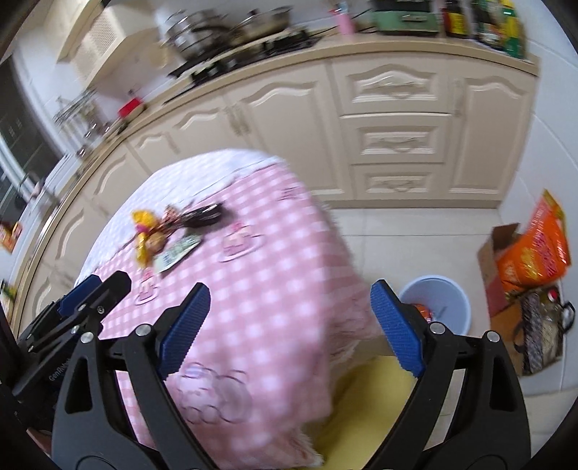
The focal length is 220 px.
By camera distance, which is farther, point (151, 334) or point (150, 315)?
point (150, 315)

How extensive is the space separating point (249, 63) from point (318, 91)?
299mm

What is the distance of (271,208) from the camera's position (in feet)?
0.851

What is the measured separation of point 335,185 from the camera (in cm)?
99.7

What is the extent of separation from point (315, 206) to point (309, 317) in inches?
4.94

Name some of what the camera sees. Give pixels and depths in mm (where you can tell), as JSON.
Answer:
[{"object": "yellow seat cushion", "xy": [365, 398], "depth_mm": 239}, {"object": "patterned bag", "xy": [542, 333]}, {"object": "light blue bin", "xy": [437, 307], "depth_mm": 618}, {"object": "yellow wrapper", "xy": [143, 235], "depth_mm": 272}, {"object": "orange bag", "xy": [535, 253]}]

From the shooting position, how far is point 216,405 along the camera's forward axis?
134 mm

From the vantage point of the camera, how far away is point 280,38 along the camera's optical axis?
74.6 centimetres

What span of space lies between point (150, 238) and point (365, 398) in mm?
395

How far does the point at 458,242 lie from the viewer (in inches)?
32.05

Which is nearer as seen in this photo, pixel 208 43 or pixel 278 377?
pixel 278 377

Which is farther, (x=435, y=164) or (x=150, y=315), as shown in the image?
(x=435, y=164)

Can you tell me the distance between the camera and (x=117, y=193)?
100.2cm

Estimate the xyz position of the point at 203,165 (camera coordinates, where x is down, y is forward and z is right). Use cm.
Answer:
(-10.8, 39.3, -16.7)

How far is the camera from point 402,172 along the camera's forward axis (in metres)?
0.833

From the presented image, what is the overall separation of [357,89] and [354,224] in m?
0.638

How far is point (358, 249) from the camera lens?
97.6 centimetres

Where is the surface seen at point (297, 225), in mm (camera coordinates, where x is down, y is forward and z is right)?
(3, 231, 7)
